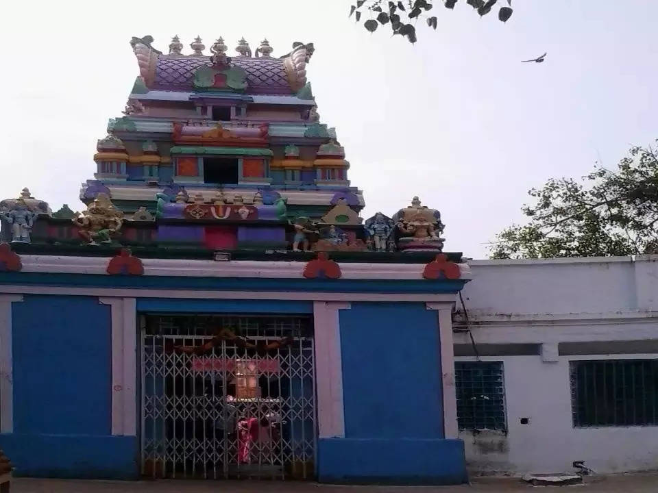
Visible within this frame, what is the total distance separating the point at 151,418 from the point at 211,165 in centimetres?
437

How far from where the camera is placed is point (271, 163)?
43.9 ft

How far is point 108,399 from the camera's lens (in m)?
10.2

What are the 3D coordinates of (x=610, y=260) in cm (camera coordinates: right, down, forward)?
(380, 19, 1241)

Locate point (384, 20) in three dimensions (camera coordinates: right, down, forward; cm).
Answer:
(42, -174, 705)

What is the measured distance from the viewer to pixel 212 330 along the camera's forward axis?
10711mm

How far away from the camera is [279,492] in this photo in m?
9.76

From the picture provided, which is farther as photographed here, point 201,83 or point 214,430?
point 201,83

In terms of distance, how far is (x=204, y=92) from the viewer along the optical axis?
1385 cm

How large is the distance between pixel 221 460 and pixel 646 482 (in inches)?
205

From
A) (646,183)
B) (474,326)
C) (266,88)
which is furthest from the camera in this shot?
(646,183)

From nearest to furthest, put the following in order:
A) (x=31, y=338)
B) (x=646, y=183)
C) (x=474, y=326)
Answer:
1. (x=31, y=338)
2. (x=474, y=326)
3. (x=646, y=183)

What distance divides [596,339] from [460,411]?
81.5 inches

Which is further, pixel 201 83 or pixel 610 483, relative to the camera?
pixel 201 83

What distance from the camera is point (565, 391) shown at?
475 inches

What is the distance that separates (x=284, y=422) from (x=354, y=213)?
2.75m

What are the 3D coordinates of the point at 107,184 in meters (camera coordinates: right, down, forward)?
(-3.08, -0.86, 12.69)

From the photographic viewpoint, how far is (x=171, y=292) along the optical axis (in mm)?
10417

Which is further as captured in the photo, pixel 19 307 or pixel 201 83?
pixel 201 83

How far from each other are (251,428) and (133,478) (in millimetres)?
1456

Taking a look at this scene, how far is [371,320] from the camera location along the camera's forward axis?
10.8 m

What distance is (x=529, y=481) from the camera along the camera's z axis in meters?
11.3

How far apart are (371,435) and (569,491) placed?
2400mm
